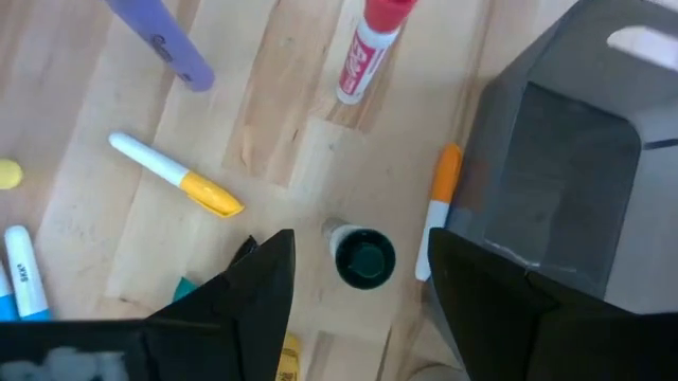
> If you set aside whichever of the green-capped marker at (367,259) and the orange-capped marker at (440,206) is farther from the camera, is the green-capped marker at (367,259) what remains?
yes
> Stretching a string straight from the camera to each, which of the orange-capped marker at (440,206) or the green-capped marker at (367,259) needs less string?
the green-capped marker
